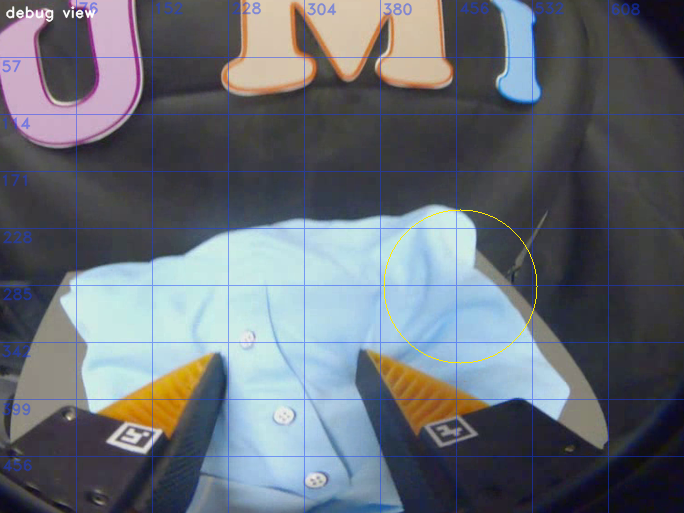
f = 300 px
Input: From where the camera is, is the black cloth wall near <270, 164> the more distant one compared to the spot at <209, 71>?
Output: yes
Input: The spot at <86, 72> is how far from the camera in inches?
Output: 7.1
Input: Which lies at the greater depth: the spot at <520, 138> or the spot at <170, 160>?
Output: spot at <520, 138>
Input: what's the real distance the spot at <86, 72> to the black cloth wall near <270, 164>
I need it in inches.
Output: 11.5
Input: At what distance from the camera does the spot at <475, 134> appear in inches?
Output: 17.8
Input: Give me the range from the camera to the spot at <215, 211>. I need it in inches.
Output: 15.4
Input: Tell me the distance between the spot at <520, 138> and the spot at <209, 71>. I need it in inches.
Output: 22.9
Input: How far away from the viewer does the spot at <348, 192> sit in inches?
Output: 17.7
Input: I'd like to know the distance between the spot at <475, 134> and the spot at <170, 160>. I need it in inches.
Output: 19.2
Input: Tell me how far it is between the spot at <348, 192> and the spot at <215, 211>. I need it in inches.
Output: 7.9
